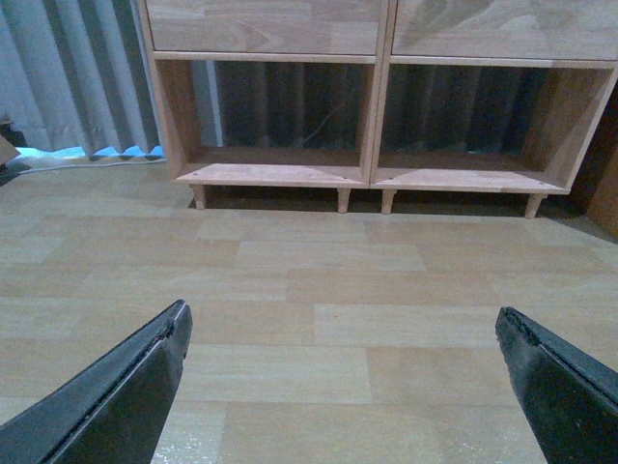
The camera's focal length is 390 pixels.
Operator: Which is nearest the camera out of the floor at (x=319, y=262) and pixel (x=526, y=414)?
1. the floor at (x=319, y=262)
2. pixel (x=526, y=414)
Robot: 2
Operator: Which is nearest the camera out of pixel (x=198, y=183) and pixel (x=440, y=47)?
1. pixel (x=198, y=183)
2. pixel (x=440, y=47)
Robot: 2
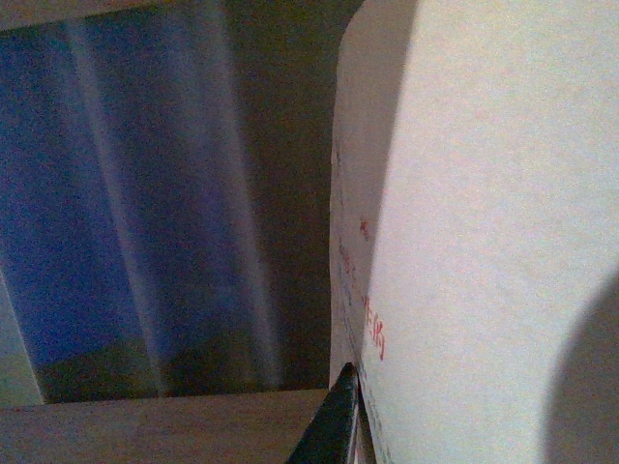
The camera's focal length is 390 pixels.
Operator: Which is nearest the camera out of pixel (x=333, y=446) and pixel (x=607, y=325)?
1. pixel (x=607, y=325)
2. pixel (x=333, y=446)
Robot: 1
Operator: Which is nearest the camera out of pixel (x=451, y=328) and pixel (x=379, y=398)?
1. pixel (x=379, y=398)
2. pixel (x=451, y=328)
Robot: 2
